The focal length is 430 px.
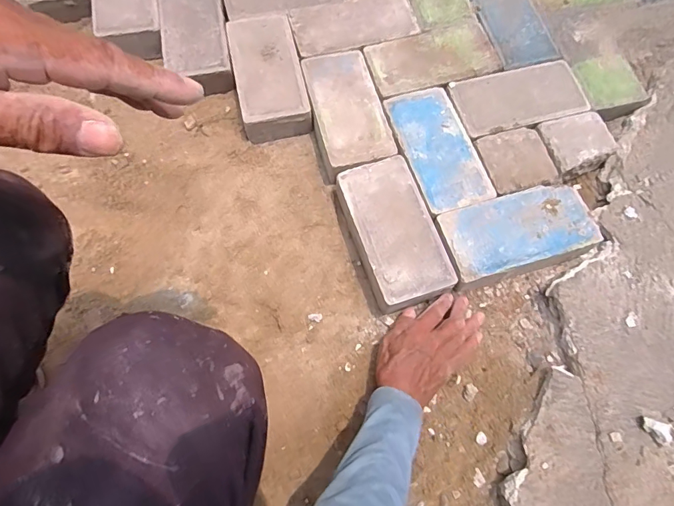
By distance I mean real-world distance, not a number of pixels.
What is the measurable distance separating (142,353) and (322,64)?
1.966ft

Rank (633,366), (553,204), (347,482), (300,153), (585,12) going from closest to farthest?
(347,482) < (633,366) < (553,204) < (300,153) < (585,12)

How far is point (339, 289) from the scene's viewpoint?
0.620 metres

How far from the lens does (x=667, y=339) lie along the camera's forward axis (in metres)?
0.564

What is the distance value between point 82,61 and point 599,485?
2.043ft

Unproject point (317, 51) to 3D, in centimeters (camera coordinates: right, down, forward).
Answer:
(-3.2, -33.2, 71.0)

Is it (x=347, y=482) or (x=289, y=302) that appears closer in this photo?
(x=347, y=482)

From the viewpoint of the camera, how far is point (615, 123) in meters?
0.733

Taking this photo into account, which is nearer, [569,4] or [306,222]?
[306,222]

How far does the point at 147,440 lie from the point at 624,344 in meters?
0.585

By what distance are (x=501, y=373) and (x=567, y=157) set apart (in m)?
0.335

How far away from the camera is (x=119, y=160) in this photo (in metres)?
0.673

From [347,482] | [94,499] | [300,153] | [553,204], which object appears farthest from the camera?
[300,153]

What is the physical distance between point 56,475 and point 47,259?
15.9 centimetres

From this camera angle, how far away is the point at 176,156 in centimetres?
68.7

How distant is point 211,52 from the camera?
69.4cm

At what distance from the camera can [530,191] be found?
2.048 feet

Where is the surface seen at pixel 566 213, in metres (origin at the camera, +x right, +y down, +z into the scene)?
(0.322, -0.056, 0.605)

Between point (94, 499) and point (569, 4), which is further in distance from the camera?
point (569, 4)

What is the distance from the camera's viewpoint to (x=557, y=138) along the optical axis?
2.155 ft

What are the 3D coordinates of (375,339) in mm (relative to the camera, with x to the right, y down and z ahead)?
(55, 121, 604)

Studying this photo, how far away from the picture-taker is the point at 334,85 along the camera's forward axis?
2.239 ft

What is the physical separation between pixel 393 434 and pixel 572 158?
1.579 feet
